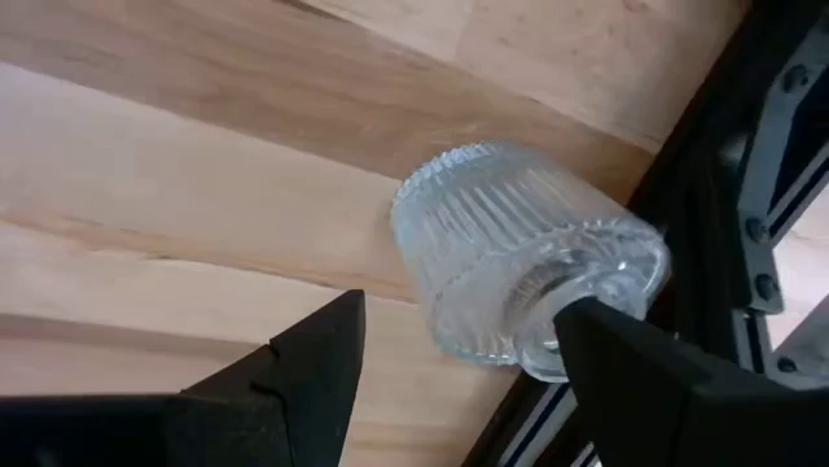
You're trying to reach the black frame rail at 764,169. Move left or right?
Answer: right
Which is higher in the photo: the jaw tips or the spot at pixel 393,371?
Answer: the jaw tips
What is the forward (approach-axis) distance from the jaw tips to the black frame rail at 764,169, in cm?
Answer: roughly 6 centimetres
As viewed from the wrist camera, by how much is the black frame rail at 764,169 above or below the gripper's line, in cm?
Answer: 2 centimetres up
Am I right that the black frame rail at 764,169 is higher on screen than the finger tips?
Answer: yes
